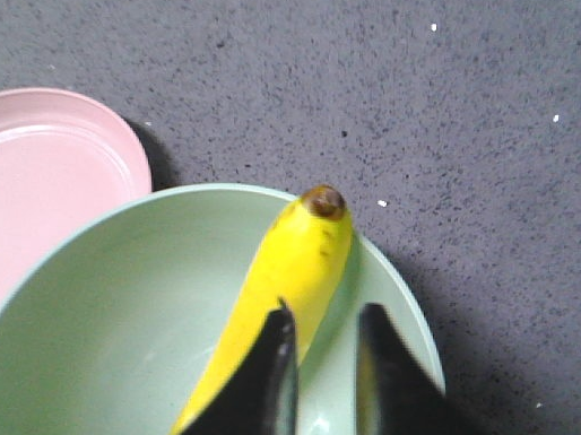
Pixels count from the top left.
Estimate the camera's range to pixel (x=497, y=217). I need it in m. About 0.338 m.
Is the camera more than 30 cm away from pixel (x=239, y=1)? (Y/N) Y
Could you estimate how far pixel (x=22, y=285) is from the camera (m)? Depth: 0.252 m.
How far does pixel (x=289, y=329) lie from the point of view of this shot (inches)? The depth is 4.1 in.
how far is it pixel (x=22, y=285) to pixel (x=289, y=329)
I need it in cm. Around 19.0 cm.
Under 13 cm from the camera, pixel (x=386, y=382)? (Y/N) Y
